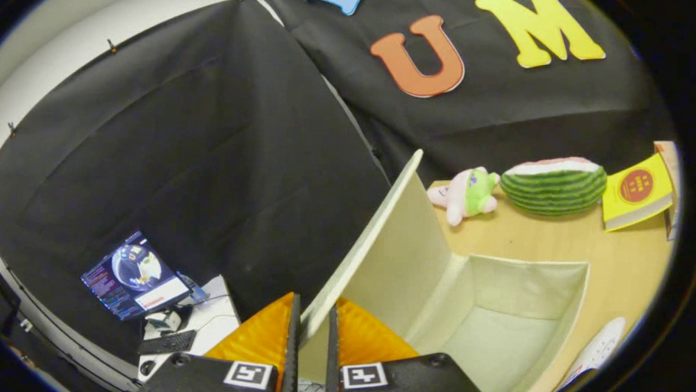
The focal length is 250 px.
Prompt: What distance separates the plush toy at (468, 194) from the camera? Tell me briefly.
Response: Looks like 0.690 m.

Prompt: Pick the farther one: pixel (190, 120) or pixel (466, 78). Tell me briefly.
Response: Pixel (190, 120), I'd say.

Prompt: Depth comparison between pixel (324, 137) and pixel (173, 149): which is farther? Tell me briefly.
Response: Pixel (324, 137) is more distant.

